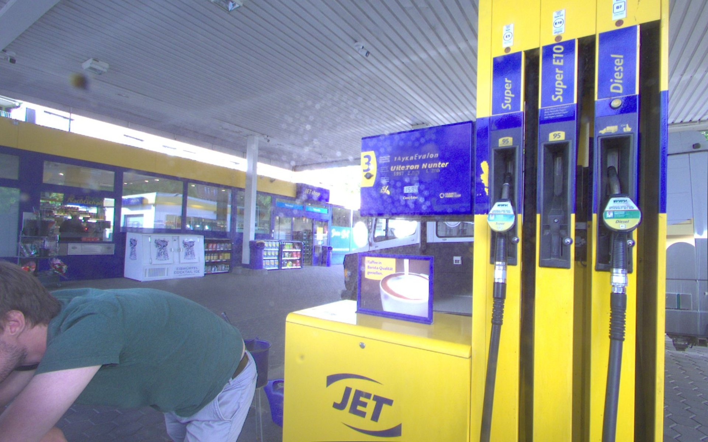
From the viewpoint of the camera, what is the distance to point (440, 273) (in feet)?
17.9

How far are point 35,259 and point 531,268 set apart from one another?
380 inches

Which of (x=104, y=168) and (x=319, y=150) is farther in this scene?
(x=319, y=150)

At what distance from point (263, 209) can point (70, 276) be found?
12090 millimetres

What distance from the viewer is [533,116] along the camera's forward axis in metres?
1.10

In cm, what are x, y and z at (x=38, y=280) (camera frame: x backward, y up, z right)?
(-739, -104, -644)

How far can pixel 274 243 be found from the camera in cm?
1389

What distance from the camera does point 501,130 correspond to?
1.17 metres

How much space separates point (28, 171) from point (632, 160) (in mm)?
10858

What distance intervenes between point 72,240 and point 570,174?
1248 centimetres

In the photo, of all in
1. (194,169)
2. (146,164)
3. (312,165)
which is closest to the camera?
(146,164)

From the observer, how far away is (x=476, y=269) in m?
5.16

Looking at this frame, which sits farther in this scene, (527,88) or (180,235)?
(180,235)

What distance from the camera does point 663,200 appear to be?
3.54 feet

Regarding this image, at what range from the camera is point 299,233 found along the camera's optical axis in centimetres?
1919

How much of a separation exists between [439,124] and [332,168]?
15.5 metres

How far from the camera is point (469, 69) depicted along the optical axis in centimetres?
117

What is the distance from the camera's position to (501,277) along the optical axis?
16.3 feet

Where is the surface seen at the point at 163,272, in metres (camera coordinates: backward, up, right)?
(-9.79, -1.15, -5.16)

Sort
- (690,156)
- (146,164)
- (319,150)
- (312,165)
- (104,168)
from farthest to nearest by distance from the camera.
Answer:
(312,165), (319,150), (146,164), (104,168), (690,156)

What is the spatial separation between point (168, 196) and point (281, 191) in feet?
17.9

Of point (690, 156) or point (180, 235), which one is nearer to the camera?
point (690, 156)

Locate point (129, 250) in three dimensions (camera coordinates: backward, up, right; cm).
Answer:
(-972, -58, -605)
